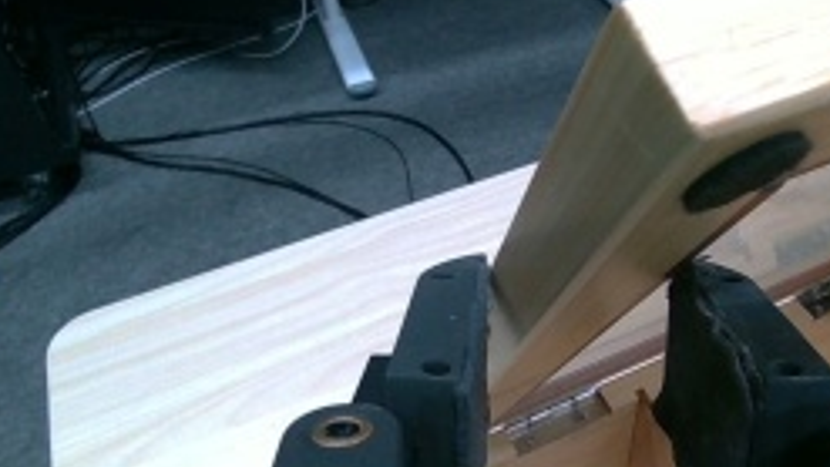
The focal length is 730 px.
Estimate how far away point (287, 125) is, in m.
1.66
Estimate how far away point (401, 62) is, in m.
1.84
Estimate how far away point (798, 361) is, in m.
0.08
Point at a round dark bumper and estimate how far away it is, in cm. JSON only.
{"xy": [747, 169], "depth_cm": 6.5}
